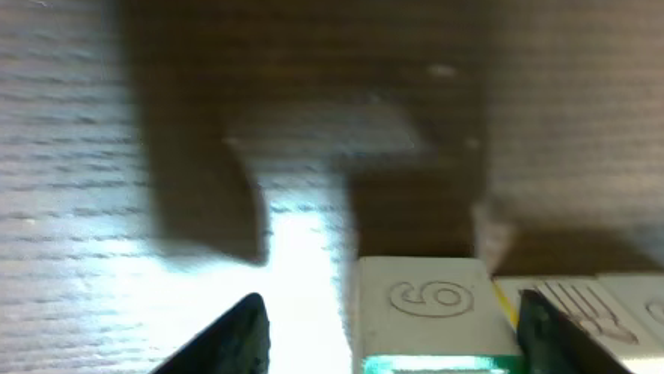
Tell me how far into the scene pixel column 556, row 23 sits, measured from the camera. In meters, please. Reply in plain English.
That's 0.094 metres.
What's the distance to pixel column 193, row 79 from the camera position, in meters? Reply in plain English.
I'd say 0.093 metres.
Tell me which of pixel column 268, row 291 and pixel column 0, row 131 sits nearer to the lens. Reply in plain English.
pixel column 0, row 131
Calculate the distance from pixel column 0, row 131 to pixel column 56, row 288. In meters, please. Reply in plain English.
Estimated: 0.034 metres.
